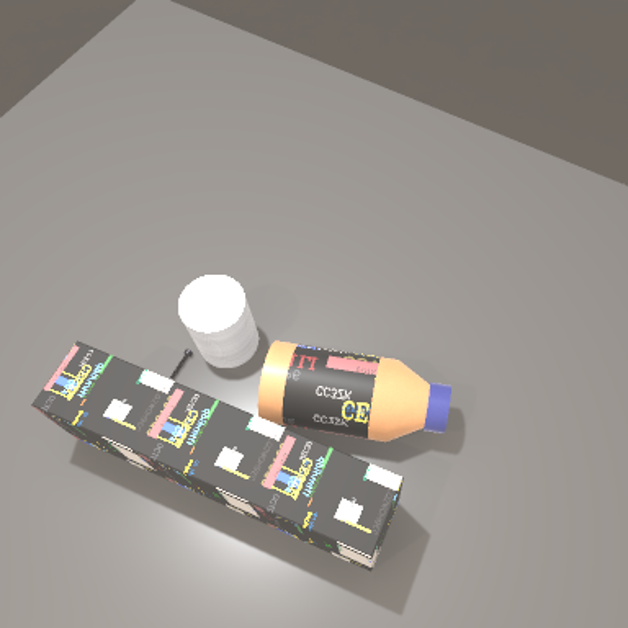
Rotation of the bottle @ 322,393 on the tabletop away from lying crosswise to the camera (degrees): 12°
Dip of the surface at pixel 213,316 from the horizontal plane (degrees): 0°
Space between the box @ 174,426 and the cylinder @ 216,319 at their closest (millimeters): 36 mm
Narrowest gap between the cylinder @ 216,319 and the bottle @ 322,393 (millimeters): 21 mm
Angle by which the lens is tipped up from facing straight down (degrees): 29°
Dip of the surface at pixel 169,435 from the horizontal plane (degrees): 0°
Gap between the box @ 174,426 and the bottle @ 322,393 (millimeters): 8 mm
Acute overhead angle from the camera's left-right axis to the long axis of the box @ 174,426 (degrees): 25°
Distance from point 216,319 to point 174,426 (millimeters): 72 mm
